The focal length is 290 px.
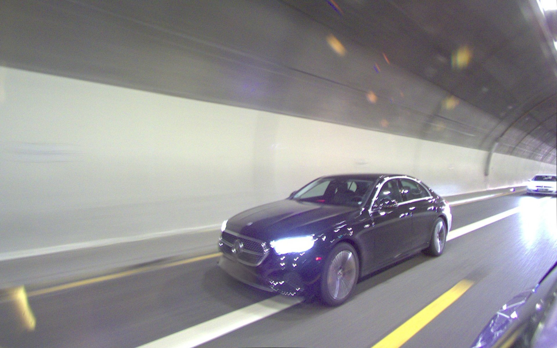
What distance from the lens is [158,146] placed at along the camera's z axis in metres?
6.38

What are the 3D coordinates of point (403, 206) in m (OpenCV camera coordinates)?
(1.93, 0.51, 4.32)

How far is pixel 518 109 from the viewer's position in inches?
784

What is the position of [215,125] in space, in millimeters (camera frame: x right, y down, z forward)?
(-1479, -1083, 7202)

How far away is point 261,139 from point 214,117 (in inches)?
62.4

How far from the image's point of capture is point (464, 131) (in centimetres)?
1755

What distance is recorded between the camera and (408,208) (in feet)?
14.6

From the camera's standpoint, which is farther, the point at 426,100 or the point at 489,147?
the point at 489,147

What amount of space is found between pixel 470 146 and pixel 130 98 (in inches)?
830

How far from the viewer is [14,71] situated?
467 centimetres

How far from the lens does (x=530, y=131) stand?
85.5 ft

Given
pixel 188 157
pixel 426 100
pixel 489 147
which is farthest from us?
pixel 489 147

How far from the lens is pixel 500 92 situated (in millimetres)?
16359

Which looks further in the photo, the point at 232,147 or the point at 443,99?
the point at 443,99

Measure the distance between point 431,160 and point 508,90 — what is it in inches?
248

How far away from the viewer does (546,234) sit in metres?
6.99

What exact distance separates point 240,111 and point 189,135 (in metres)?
1.49

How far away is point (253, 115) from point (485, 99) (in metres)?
15.1

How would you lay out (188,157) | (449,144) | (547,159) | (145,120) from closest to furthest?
(145,120), (188,157), (449,144), (547,159)

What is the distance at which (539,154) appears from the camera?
3552 cm

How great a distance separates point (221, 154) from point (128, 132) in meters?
2.21

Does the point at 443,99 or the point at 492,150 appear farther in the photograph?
the point at 492,150

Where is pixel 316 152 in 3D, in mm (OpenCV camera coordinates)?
(1389, -589, 9704)
